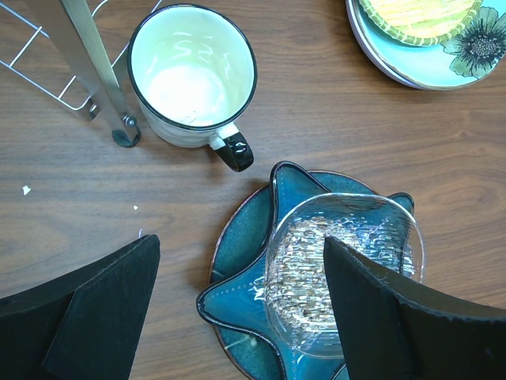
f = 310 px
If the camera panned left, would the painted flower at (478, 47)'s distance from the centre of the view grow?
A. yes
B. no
A. yes
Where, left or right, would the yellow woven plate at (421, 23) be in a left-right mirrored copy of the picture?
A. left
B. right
A. left
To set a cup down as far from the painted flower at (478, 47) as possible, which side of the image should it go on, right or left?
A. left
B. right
A. left
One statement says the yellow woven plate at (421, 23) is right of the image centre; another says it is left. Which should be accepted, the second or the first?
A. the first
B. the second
A. the first
